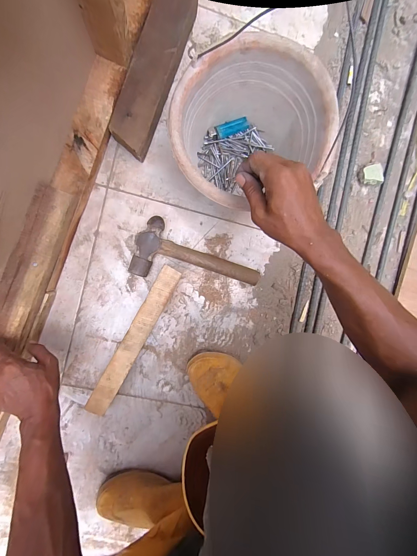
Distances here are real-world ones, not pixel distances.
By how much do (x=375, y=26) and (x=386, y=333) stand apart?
0.690 meters

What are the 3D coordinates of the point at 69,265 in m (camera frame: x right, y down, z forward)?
(-0.272, -0.025, 0.496)

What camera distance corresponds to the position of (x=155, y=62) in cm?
45.1

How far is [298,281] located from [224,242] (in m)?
0.182

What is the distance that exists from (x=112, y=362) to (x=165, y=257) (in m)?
0.222

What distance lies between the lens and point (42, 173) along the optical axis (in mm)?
420

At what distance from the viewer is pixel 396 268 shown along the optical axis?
581 mm

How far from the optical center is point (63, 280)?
495 millimetres

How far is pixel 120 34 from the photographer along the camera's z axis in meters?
0.395

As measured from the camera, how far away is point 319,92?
0.388 meters

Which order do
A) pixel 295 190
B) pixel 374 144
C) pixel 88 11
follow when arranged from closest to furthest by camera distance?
pixel 295 190
pixel 88 11
pixel 374 144

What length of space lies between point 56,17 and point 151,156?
21.8 centimetres

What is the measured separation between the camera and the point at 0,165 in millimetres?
327

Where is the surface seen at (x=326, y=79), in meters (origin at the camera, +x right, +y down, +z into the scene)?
(0.177, -0.300, 0.382)

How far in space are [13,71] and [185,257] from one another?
34.1cm

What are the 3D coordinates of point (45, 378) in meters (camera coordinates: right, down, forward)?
(-0.244, 0.151, 0.380)

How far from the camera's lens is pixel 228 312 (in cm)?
54.1

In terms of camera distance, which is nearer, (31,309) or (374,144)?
(31,309)

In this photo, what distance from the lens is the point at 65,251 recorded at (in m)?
0.476

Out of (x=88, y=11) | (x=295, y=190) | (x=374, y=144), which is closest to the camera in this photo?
(x=295, y=190)

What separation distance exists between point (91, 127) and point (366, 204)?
588mm

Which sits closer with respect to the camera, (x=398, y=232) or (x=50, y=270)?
(x=50, y=270)
